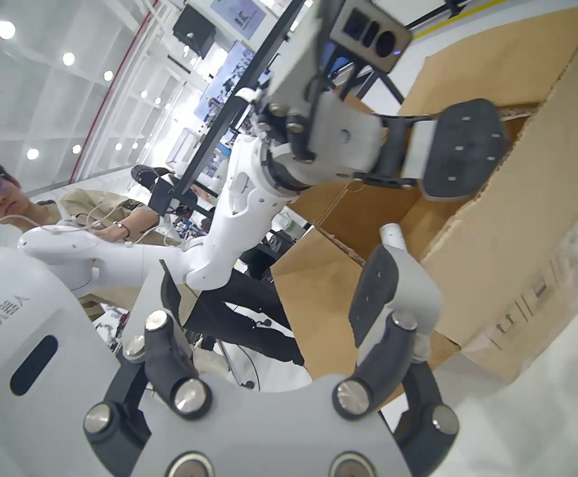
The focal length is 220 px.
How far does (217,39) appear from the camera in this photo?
3.132 metres

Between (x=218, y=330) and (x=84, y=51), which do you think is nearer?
(x=218, y=330)

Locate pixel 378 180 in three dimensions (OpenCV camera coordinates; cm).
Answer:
(7.4, -4.4, 16.2)

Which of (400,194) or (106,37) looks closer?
(400,194)

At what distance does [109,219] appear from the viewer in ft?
2.453

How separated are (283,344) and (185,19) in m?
4.173

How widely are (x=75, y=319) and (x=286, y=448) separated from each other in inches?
14.61

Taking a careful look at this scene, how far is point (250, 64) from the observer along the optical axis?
0.663 meters

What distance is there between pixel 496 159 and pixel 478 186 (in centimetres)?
1.7

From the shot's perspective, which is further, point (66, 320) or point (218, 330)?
point (218, 330)

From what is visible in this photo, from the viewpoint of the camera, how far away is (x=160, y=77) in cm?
435.1

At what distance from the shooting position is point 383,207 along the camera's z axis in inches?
17.04

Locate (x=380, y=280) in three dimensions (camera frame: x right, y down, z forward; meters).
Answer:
(0.042, 0.018, 0.092)

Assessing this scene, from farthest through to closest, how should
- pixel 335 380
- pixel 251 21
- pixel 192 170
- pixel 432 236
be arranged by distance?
pixel 251 21 → pixel 192 170 → pixel 432 236 → pixel 335 380

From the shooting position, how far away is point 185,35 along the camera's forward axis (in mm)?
2852

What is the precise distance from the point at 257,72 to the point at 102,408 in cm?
89.2

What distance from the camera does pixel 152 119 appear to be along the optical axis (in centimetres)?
475.5

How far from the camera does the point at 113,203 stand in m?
0.773

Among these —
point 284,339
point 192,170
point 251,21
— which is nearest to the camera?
point 192,170

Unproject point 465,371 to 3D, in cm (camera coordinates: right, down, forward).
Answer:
(23.4, 16.5, 25.8)

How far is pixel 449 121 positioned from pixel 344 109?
6.8cm

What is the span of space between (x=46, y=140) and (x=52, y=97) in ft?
2.361

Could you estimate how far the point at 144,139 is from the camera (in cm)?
491.4
